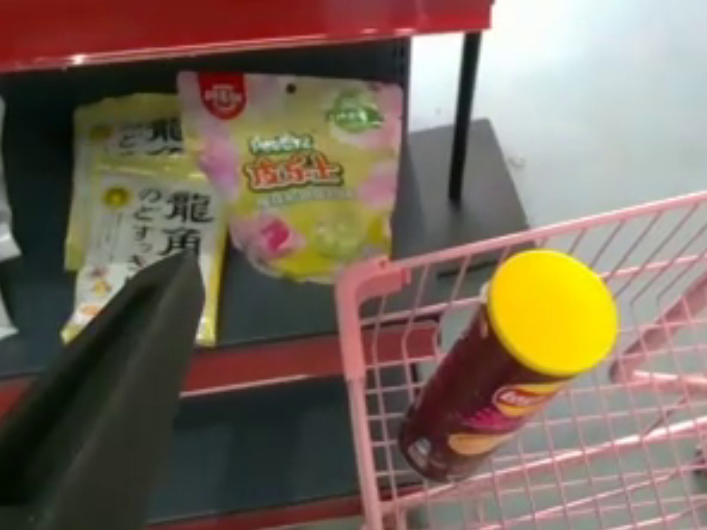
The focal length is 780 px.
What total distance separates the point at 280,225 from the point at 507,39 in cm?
110.7

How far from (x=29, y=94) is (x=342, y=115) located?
384 mm

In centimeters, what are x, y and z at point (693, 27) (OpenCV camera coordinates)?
(72.0, -50.3, 161.7)

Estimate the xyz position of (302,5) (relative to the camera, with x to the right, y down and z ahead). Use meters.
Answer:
(-0.022, -0.112, 0.350)

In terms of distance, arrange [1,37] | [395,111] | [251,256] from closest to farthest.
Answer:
[1,37], [395,111], [251,256]

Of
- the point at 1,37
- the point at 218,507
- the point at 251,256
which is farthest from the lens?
the point at 218,507

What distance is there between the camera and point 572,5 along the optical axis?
5.444 ft

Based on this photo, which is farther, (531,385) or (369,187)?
(369,187)

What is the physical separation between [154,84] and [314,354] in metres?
0.328

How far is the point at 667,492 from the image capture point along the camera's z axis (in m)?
1.116

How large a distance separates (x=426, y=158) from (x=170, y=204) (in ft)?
2.179

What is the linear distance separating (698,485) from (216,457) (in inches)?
27.48

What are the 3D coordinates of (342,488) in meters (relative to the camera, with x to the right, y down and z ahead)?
(-0.014, 0.293, 1.014)

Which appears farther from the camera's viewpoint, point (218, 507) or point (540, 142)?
point (540, 142)

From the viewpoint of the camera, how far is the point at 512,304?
0.366 metres

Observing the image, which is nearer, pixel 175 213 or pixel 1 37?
pixel 1 37

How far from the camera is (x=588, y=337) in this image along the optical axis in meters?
0.365

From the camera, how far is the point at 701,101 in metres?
1.524

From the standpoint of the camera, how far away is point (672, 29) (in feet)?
5.302

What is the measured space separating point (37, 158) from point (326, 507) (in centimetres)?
54.8

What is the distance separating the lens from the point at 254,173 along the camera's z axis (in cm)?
63.7

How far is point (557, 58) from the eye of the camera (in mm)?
1593

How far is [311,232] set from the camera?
2.220ft
